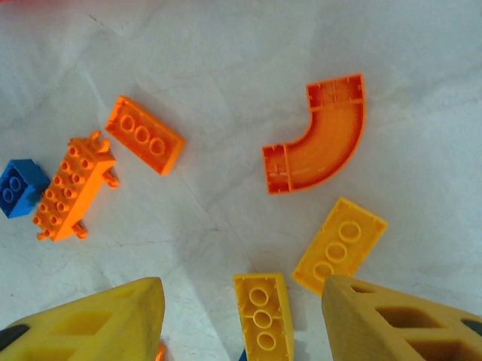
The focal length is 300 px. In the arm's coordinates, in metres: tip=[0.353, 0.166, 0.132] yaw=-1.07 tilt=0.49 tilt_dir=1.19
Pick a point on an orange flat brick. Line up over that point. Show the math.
Orange flat brick: pixel (144, 134)
Going straight down, the gripper lands at: (296, 218)
Error right in the picture ≈ -0.114 m
Error up in the picture ≈ 0.060 m
Picture right, in the arm's axes = (cos(yaw), sin(yaw)) = (cos(-1.07), sin(-1.07)) = (0.480, -0.877)
Picture up, in the arm's axes = (-sin(yaw), cos(yaw)) = (0.877, 0.480)
Move = error right × picture right + error up × picture up = -0.114 × (0.480, -0.877) + 0.060 × (0.877, 0.480) = (-0.002, 0.129) m
New position = tip + move = (0.353, 0.166) + (-0.002, 0.129) = (0.351, 0.295) m
Length of the move = √((-0.002)² + 0.129²) = 0.129 m
Lined up to begin with (within 0.02 m)? 0.129 ≥ 0.02, so no
